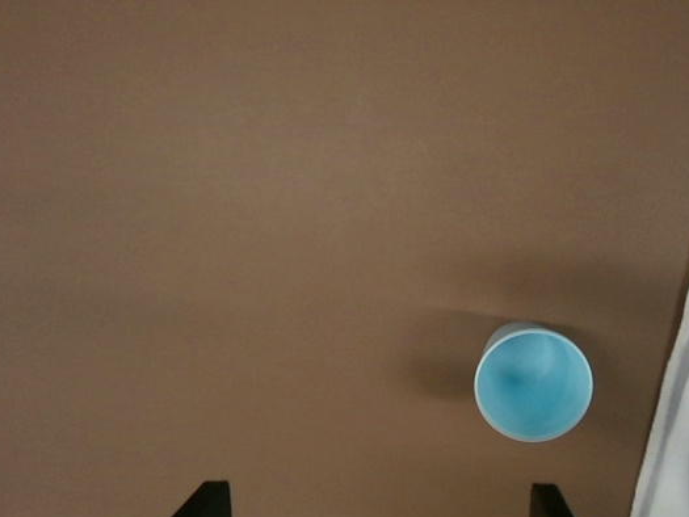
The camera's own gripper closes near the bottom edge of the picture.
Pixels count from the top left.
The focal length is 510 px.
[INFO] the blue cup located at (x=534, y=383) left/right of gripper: right
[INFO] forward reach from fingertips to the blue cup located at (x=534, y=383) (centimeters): 24.6
